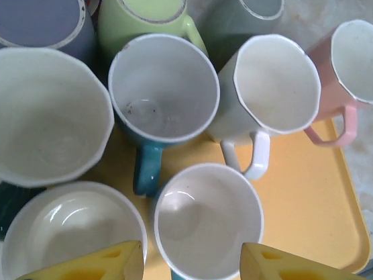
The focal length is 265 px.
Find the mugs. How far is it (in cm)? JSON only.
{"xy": [208, 223], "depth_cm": 24.4}
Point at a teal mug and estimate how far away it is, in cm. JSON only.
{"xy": [162, 89], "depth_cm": 25.4}
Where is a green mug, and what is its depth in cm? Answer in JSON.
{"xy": [144, 14], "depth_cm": 19.6}
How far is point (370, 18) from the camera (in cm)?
43.5
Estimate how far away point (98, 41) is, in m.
0.235
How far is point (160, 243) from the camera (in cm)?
17.0
